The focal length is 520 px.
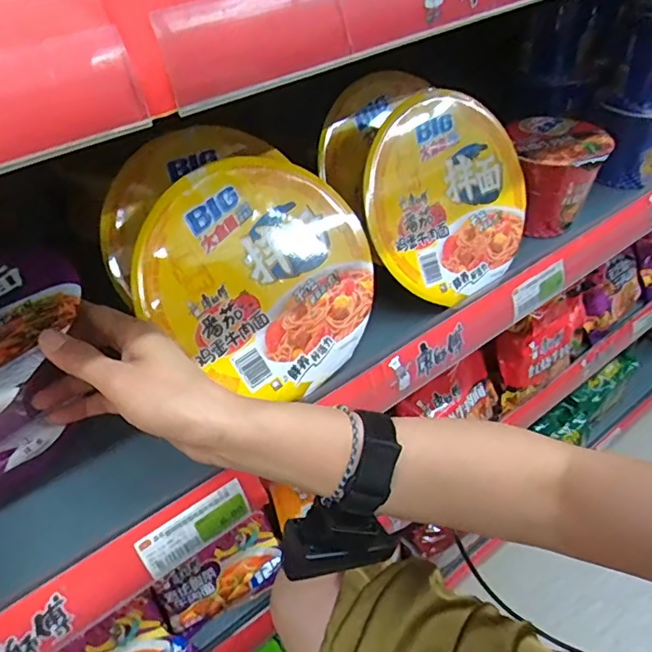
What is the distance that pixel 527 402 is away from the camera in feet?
2.423

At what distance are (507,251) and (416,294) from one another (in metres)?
0.118

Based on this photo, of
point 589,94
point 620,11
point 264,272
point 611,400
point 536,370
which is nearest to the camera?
point 264,272

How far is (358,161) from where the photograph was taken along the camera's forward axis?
0.485m

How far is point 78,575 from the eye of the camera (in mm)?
339

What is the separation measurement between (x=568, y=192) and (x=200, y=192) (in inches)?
14.02

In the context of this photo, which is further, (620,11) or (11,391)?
(620,11)

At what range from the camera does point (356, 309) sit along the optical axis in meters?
0.429

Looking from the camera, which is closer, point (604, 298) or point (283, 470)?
point (283, 470)

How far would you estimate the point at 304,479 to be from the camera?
1.035 ft

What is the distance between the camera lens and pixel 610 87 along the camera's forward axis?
0.585 m

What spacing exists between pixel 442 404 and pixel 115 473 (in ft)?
1.310

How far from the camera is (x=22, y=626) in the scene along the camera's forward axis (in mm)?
324

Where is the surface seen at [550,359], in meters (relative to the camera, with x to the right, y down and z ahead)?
(0.305, 0.045, 0.710)

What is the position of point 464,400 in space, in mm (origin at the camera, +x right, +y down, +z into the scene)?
(176, 94, 664)

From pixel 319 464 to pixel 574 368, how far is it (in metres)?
0.617

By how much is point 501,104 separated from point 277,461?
0.534 meters

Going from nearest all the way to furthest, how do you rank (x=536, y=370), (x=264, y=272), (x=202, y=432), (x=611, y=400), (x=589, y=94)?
(x=202, y=432) → (x=264, y=272) → (x=589, y=94) → (x=536, y=370) → (x=611, y=400)

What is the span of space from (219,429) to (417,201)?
0.886 ft

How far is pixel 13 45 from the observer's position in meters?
0.173

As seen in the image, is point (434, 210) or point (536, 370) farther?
point (536, 370)

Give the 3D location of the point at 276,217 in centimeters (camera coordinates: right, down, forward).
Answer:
(-3.8, -8.4, 40.2)

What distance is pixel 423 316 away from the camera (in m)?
0.465
